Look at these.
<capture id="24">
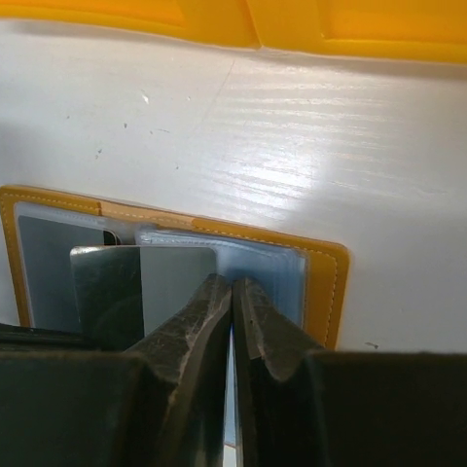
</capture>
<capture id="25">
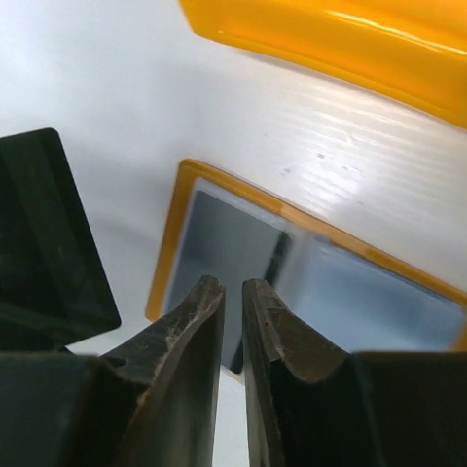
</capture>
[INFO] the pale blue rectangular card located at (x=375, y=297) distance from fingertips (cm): 6.7
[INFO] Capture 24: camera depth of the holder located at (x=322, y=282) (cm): 14.4
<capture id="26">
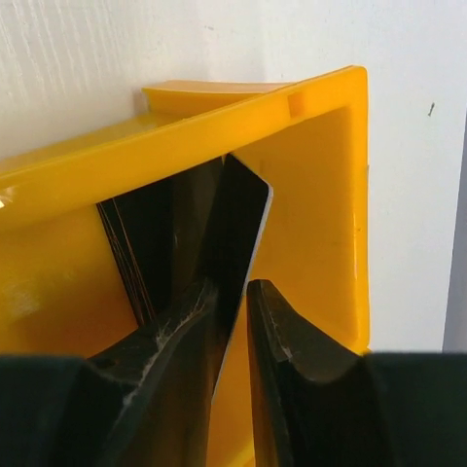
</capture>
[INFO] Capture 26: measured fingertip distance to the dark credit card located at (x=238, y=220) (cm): 2.8
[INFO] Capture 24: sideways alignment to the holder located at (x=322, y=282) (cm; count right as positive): 3.1
